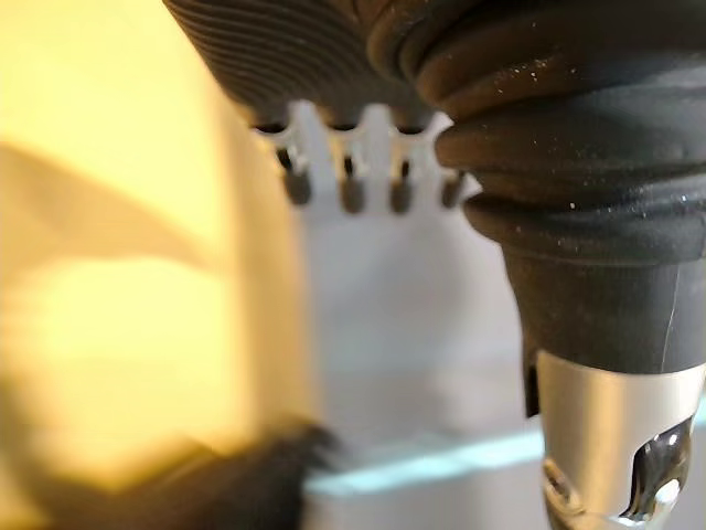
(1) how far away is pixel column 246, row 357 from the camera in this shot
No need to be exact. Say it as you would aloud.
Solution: seventeen centimetres
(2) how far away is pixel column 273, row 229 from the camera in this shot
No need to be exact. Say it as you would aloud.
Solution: twenty-one centimetres
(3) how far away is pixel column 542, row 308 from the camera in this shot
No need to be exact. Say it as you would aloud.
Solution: five centimetres
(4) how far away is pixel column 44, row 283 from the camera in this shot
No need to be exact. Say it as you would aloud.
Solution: ten centimetres
